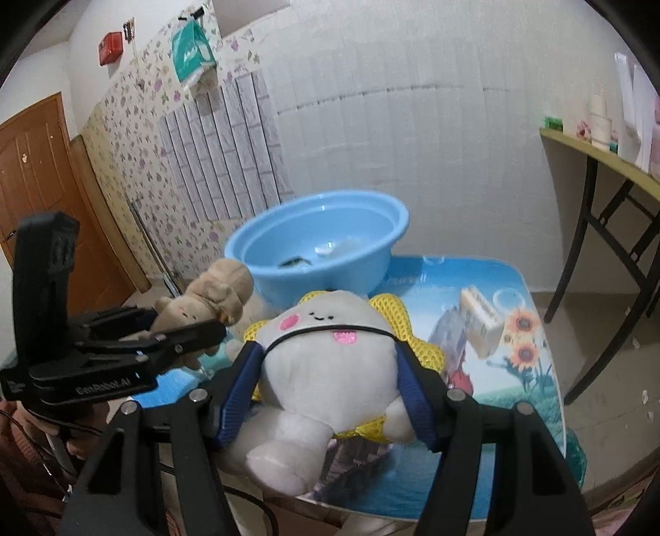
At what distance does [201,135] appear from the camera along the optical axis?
850mm

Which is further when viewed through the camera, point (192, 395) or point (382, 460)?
point (382, 460)

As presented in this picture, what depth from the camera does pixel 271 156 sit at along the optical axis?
0.848 metres

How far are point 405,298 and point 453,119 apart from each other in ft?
2.063

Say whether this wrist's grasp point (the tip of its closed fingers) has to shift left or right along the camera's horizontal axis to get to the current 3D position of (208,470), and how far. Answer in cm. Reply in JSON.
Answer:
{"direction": "left", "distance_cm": 2.9}

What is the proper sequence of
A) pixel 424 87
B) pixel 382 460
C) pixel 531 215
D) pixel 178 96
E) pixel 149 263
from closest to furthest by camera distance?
pixel 382 460, pixel 424 87, pixel 531 215, pixel 178 96, pixel 149 263

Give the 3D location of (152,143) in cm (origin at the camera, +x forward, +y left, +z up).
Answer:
(93.1, 89.3, 68.9)

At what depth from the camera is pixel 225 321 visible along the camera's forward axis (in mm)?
179

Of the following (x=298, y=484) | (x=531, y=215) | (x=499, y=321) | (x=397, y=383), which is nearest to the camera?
(x=298, y=484)

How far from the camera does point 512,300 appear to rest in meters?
0.266

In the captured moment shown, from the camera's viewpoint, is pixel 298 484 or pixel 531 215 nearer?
pixel 298 484

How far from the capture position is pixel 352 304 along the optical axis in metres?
0.117

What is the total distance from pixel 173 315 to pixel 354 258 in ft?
0.545

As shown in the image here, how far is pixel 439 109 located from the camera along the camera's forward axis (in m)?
0.575

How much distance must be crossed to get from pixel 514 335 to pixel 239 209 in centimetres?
107.8

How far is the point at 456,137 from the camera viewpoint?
61.1 cm

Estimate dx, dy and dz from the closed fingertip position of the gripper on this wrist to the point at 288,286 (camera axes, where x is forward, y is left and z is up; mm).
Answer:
(142, 43, 27)

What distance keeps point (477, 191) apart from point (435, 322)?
0.645 metres

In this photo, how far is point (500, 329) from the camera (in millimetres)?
194

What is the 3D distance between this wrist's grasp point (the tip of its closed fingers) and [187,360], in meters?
0.102

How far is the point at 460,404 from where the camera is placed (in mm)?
65

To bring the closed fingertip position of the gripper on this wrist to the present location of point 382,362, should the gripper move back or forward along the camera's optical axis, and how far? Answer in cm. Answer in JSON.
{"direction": "back", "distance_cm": 3.2}

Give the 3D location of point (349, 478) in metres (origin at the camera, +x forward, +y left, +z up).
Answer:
(0.155, -0.017, -0.159)

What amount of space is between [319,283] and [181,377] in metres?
0.220

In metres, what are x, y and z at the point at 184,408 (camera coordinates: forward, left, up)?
(0.062, 0.044, -0.040)

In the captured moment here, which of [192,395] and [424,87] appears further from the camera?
[424,87]

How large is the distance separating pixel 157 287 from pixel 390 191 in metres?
1.880
